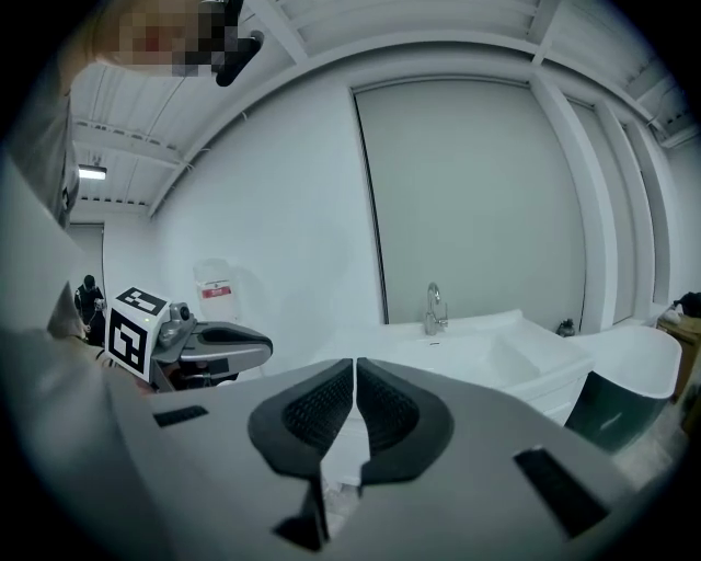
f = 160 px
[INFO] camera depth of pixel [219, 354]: 14 centimetres
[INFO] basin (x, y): [482, 348]
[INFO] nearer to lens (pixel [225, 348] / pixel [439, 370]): pixel [225, 348]
